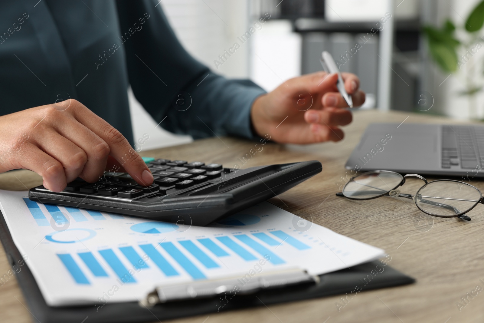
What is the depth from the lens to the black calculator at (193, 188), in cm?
45.0
